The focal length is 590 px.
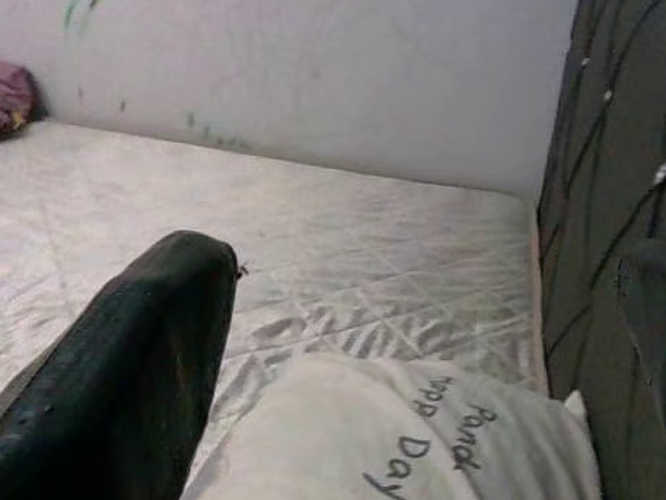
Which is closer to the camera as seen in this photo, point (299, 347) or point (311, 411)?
point (311, 411)

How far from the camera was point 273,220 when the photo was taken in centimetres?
111.0

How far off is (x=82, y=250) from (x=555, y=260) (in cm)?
72.9

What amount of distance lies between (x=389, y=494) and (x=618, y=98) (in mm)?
448

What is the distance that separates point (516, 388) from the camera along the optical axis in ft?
1.70

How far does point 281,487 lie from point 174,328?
13.36 inches

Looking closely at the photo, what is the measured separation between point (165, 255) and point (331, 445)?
0.36 metres

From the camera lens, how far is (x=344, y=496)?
1.257 feet

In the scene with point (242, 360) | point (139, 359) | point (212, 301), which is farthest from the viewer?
point (242, 360)

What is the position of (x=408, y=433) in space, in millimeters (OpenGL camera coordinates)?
(54, -131, -431)

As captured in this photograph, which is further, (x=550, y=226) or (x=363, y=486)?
(x=550, y=226)

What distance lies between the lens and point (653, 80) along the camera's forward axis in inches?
18.31

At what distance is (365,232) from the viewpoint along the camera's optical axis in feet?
3.54

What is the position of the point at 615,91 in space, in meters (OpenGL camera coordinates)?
(0.301, 0.169, -0.605)

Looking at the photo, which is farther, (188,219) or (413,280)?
(188,219)

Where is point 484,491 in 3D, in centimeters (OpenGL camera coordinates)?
(9.9, -15.8, -39.3)

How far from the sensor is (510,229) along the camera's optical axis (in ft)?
3.62

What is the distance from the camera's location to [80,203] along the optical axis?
1142 mm

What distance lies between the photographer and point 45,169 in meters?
1.28

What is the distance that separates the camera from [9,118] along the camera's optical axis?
1434mm

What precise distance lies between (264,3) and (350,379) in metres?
1.03

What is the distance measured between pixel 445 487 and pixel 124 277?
1.200ft

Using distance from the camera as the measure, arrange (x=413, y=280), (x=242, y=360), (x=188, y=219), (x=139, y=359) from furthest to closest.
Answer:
(x=188, y=219), (x=413, y=280), (x=242, y=360), (x=139, y=359)
